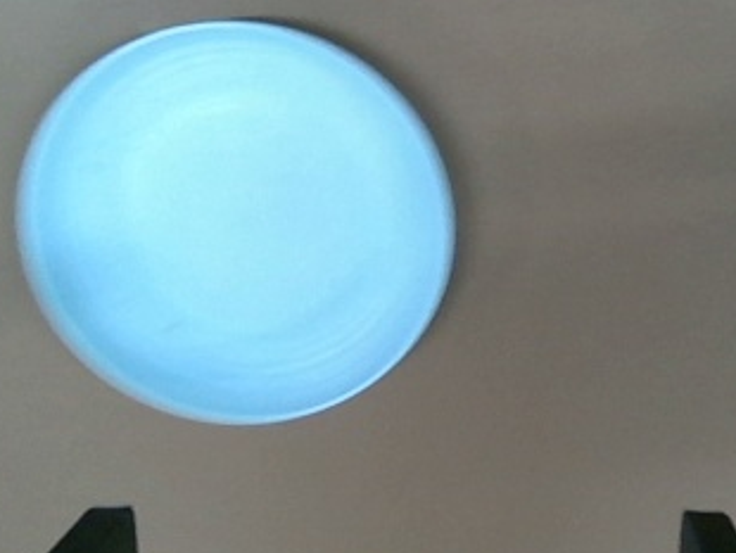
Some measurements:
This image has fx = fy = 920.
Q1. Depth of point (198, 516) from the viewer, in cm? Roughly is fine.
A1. 53

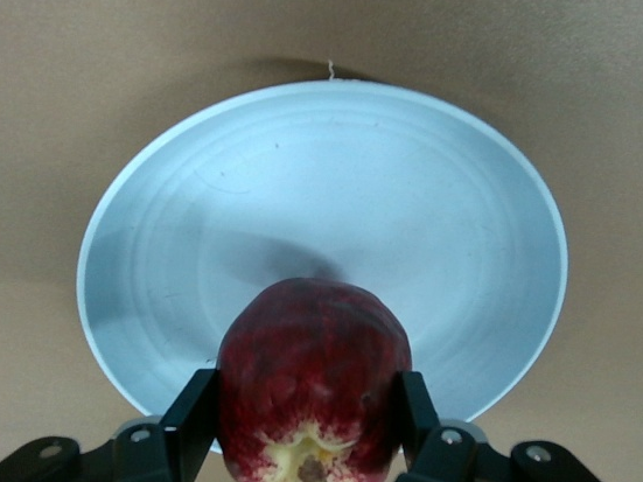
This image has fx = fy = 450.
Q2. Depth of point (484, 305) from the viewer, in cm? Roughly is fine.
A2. 21

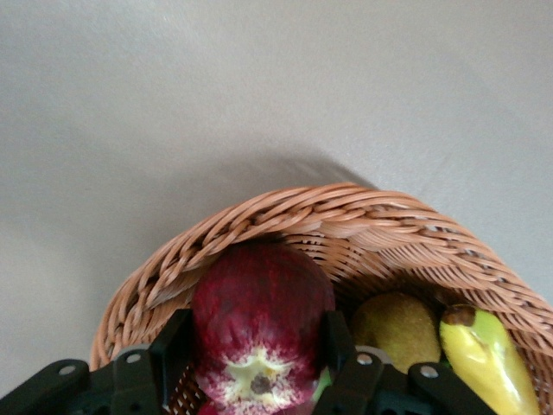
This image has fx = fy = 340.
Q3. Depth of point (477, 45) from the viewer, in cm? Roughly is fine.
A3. 20

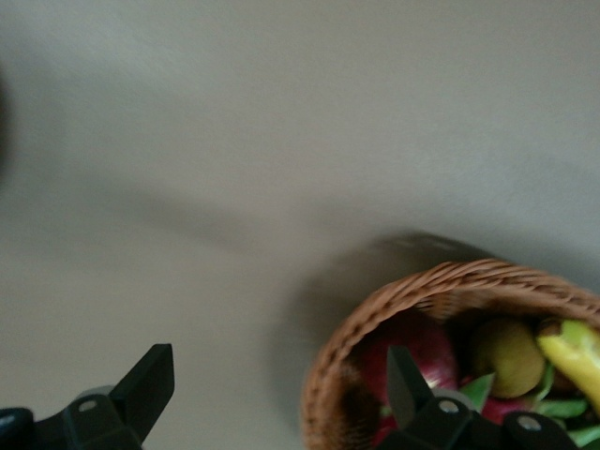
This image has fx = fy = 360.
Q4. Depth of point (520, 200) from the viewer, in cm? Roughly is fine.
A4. 30

